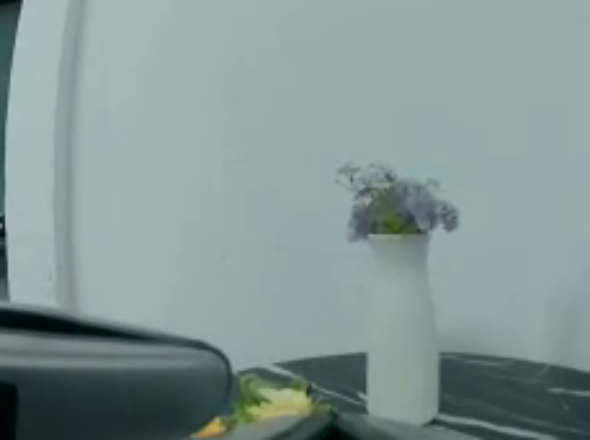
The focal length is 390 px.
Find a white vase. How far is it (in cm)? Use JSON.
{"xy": [400, 294], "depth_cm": 45.9}
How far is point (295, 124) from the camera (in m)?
0.703
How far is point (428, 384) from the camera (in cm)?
45.9
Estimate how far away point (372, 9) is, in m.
0.718
